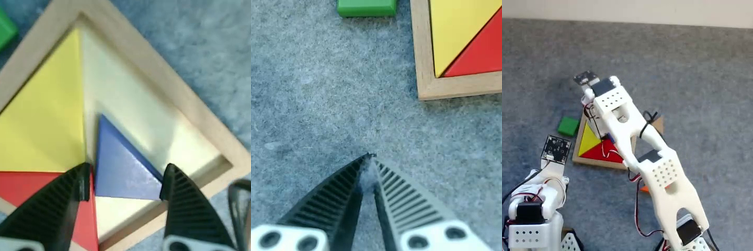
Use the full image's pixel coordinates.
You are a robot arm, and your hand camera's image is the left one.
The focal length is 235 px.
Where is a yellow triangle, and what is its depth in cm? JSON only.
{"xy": [41, 126], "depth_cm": 11.1}
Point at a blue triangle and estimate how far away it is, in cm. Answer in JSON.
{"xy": [122, 169], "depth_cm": 12.0}
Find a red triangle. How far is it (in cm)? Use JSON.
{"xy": [10, 183], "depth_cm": 12.6}
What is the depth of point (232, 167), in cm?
12.1
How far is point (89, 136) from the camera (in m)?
0.119
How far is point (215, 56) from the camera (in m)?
0.104
